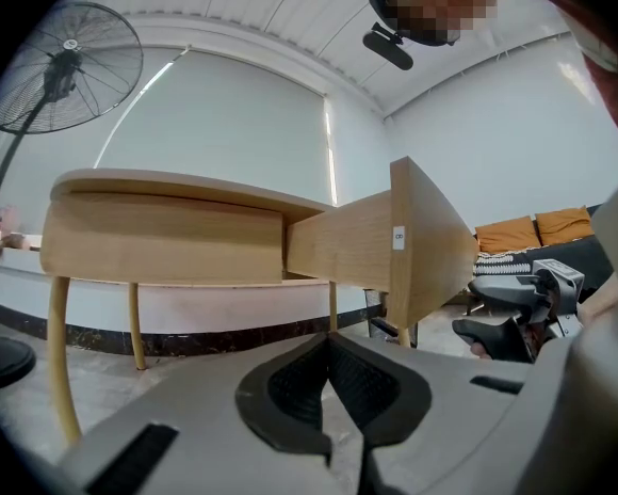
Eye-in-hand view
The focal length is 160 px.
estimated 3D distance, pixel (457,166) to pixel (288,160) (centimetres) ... 176.2
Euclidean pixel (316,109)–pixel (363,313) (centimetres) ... 208.3
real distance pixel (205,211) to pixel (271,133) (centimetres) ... 126.8
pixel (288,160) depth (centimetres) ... 117.4
